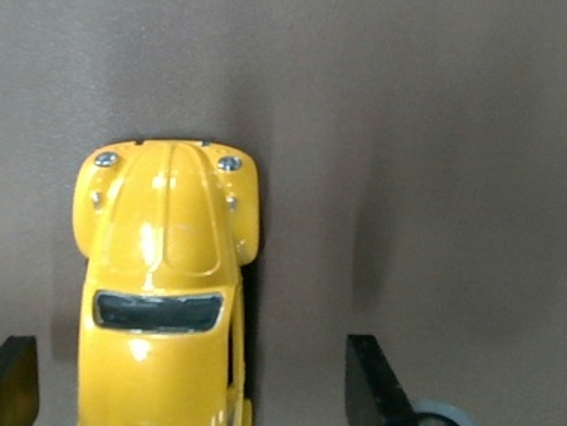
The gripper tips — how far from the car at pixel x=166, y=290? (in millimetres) approx. 44 millimetres
